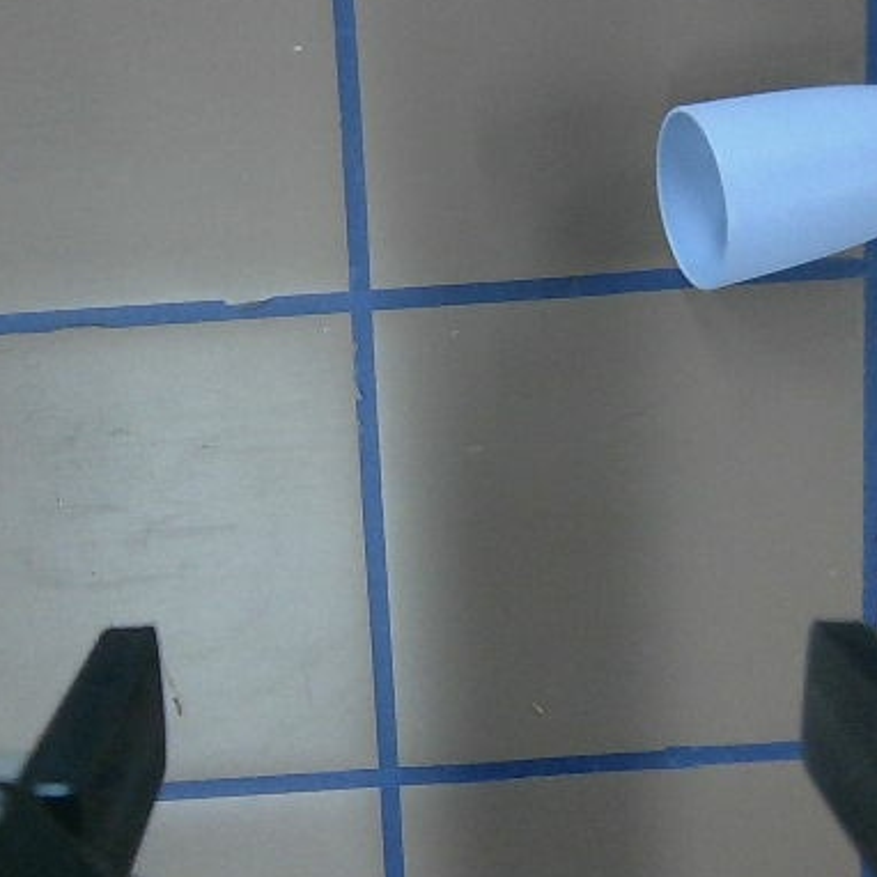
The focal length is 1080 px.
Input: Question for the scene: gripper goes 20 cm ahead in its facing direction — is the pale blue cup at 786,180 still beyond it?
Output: Yes
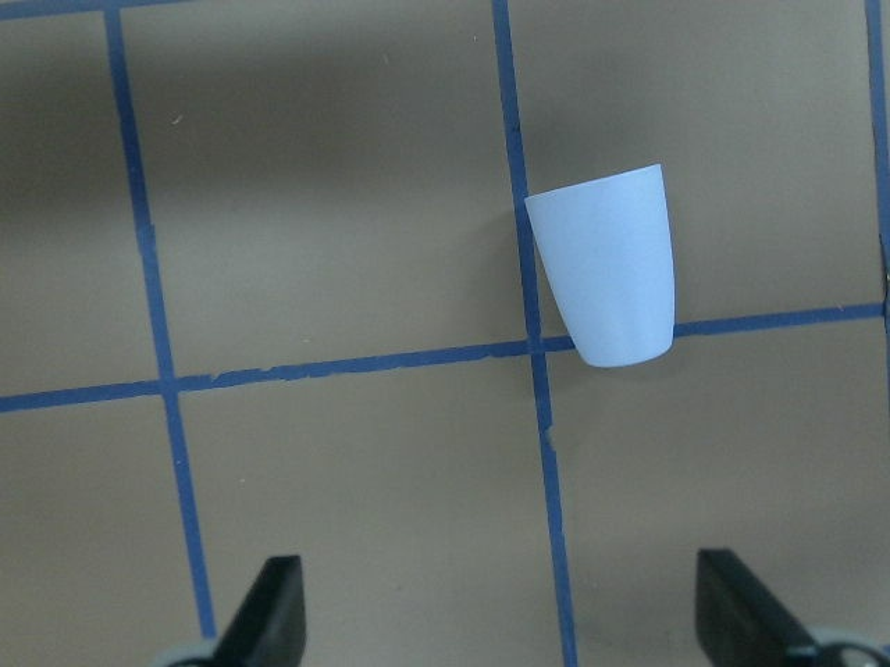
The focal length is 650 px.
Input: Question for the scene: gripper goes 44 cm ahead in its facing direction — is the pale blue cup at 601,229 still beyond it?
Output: No
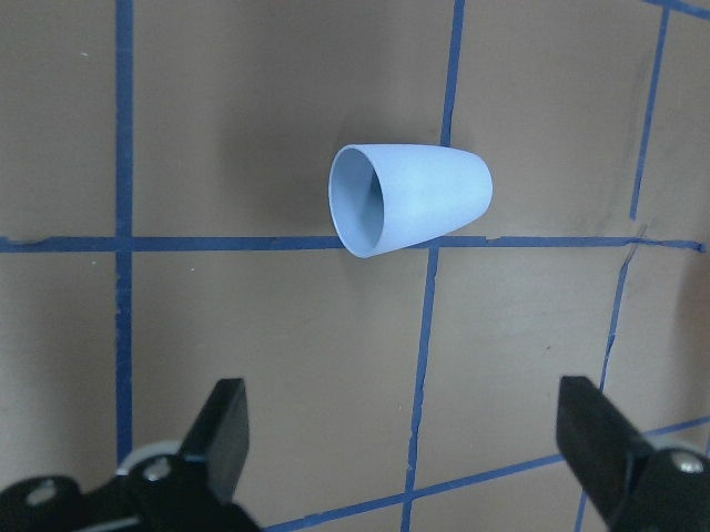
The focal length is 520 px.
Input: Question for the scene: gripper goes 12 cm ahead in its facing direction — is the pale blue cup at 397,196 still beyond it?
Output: Yes
